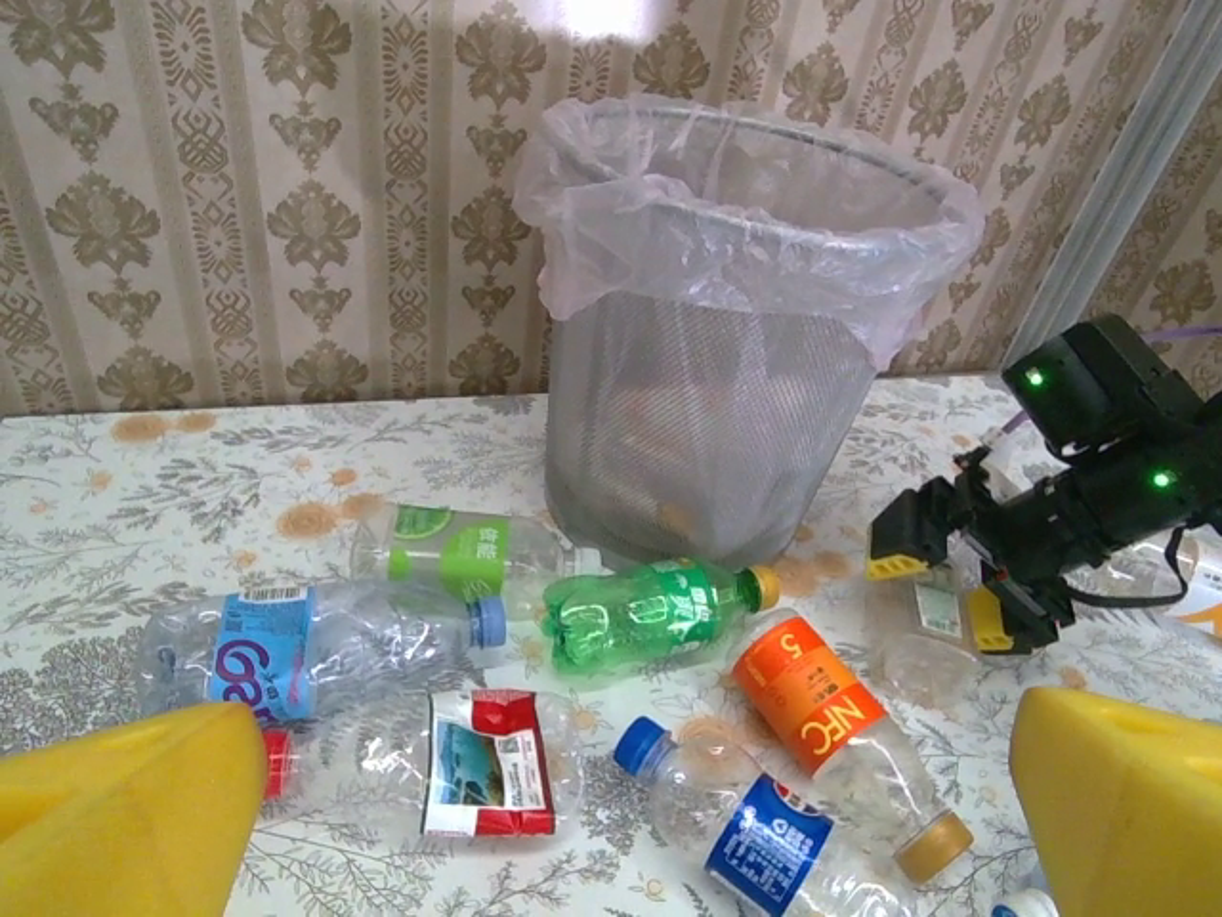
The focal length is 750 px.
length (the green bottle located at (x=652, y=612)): 15.9 cm.
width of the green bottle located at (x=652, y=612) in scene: 5.7 cm.
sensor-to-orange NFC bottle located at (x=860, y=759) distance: 40.0 cm.
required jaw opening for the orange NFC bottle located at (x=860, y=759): 5.5 cm.
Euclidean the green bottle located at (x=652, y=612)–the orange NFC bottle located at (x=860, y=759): 14.2 cm.
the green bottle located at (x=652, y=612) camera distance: 45.7 cm.
